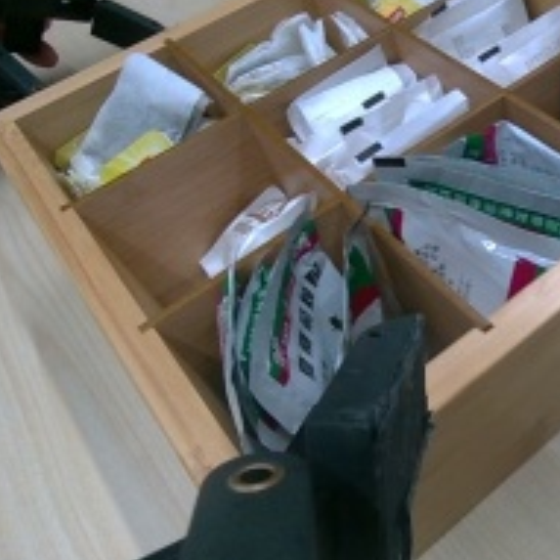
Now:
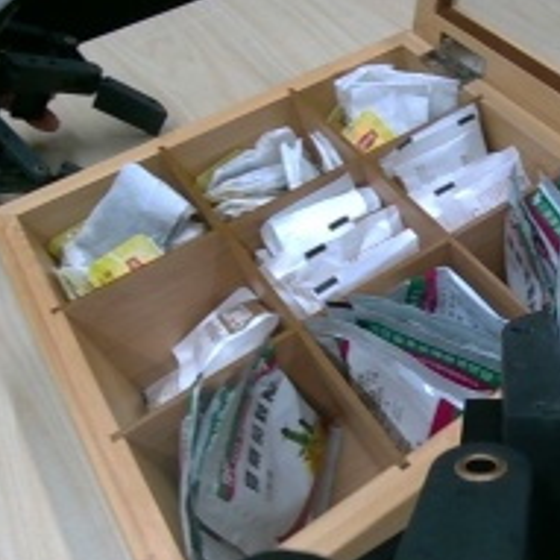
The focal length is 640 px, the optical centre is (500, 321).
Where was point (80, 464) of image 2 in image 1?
[111, 395]
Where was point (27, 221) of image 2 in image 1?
[27, 127]
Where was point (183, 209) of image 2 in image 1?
[197, 98]
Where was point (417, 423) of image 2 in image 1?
[490, 293]
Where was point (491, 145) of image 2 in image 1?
[533, 11]
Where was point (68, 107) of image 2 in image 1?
[65, 37]
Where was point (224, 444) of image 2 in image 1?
[271, 321]
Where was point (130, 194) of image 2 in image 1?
[137, 88]
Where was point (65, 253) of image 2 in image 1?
[73, 164]
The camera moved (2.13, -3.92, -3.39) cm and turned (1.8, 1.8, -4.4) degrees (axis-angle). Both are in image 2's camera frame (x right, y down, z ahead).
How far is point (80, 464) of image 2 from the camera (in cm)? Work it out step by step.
In image 1: (111, 395)
Lens distortion: small
Without the rotation = (111, 395) rotated by (-1.8, -1.8, 4.4) degrees = (76, 386)
Parallax in y = 386 - 464 = -78 px
Pixels from centre = 386 - 321 = 65 px
Depth = (focal length * move down - pixels from centre * move ahead) / parallax = (640 * (-3.92) - 65 * (-3.39)) / (-78) = (-2508.8 - (-220.35)) / (-78) = -2288.45 / (-78) = 29.3 cm
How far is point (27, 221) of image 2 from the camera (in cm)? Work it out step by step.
In image 1: (27, 127)
Lens distortion: small
Without the rotation = (27, 127) rotated by (-1.8, -1.8, 4.4) degrees = (16, 108)
Parallax in y = 108 - 221 = -113 px
Pixels from centre = 108 - 321 = -213 px
Depth = (focal length * move down - pixels from centre * move ahead) / parallax = (640 * (-3.92) - (-213) * (-3.39)) / (-113) = (-2508.8 - 722.07) / (-113) = -3230.87 / (-113) = 28.6 cm
